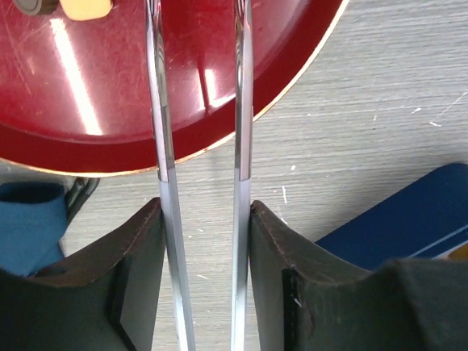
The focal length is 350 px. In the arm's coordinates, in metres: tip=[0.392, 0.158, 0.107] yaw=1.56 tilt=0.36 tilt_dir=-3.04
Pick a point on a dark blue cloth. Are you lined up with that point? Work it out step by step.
Dark blue cloth: at (3, 230)
Spot straight below the gripper: (211, 132)
Gap right in the image ≈ -0.150 m
Gap up in the image ≈ -0.078 m
Image right, in the arm's axes = (cos(yaw), sin(yaw)) = (cos(1.56), sin(1.56)) = (0.011, 1.000)
Image up, in the arm's axes = (-sin(yaw), cos(yaw)) = (-1.000, 0.011)
Move = gap right × image right + gap up × image up = -0.150 × (0.011, 1.000) + (-0.078) × (-1.000, 0.011) = (0.076, -0.151) m
Target = tip + move = (0.392, 0.158) + (0.076, -0.151) = (0.468, 0.007) m
Distance to move = √(0.076² + (-0.151)²) = 0.169 m
Lined up (within 0.02 m)? 0.169 ≥ 0.02, so no
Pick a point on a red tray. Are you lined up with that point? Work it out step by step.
Red tray: at (24, 85)
Spot straight below the gripper: (211, 132)
Gap right in the image ≈ -0.118 m
Gap up in the image ≈ 0.024 m
Image right, in the arm's axes = (cos(yaw), sin(yaw)) = (cos(1.56), sin(1.56)) = (0.011, 1.000)
Image up, in the arm's axes = (-sin(yaw), cos(yaw)) = (-1.000, 0.011)
Move = gap right × image right + gap up × image up = -0.118 × (0.011, 1.000) + 0.024 × (-1.000, 0.011) = (-0.025, -0.118) m
Target = tip + move = (0.392, 0.158) + (-0.025, -0.118) = (0.367, 0.040) m
Distance to move = √((-0.025)² + (-0.118)²) = 0.121 m
Lined up (within 0.02 m)? 0.121 ≥ 0.02, so no
